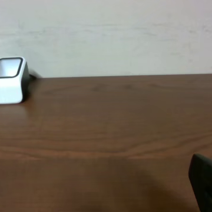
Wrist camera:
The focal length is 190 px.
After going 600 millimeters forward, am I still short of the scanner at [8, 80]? No.
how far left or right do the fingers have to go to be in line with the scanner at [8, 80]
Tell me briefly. Measured left/right from the fingertips, the scanner at [8, 80] sits 194 millimeters to the left.
